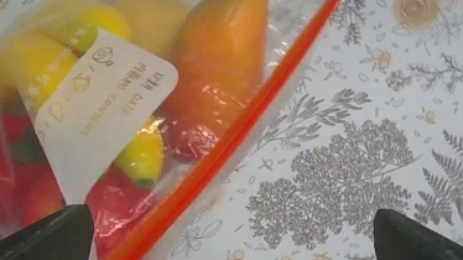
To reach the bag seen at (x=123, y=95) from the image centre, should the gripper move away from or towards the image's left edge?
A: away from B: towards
B: towards
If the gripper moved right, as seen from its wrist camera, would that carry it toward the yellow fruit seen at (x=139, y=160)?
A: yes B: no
B: no
